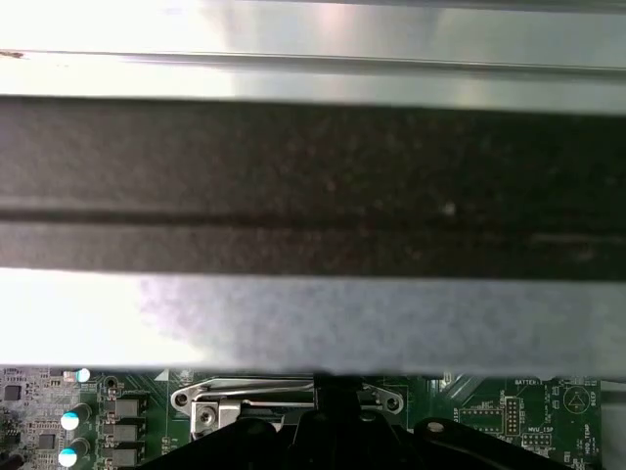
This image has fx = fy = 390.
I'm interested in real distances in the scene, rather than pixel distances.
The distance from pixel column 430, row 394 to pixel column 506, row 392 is 3 cm.
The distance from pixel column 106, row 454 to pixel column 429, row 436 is 14 cm.
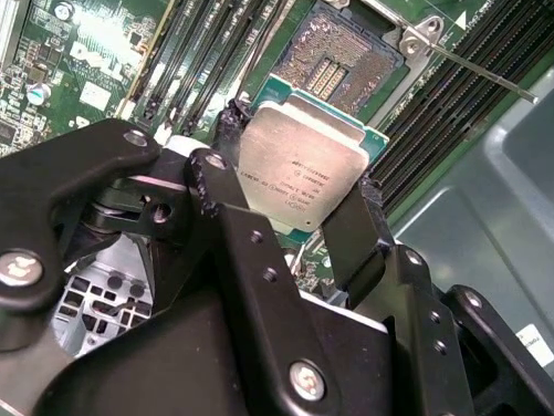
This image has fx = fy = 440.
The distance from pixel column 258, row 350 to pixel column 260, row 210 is 9 cm.
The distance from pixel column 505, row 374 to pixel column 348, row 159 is 7 cm.
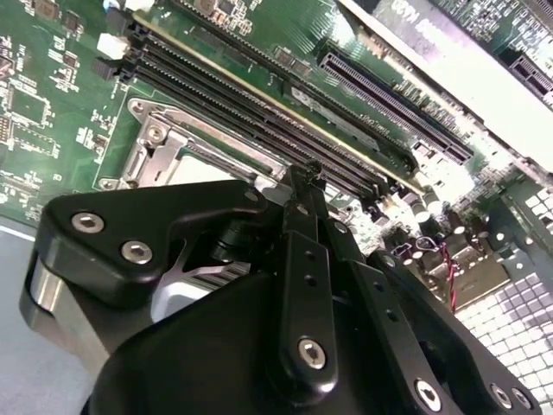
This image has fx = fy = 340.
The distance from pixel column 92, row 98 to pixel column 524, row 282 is 24 cm.
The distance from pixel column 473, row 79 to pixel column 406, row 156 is 9 cm.
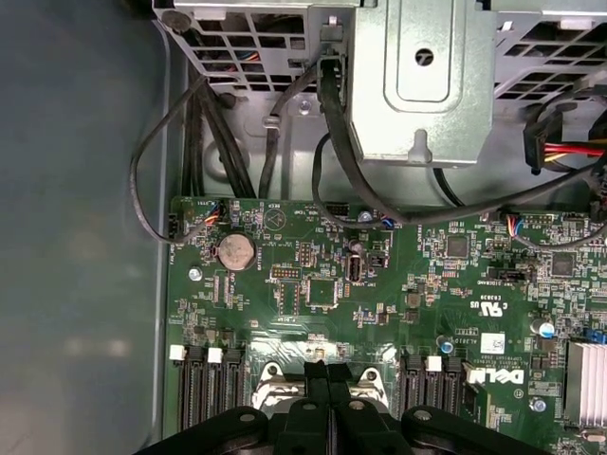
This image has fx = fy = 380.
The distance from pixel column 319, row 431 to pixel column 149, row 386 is 15 cm.
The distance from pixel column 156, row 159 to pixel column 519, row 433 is 25 cm.
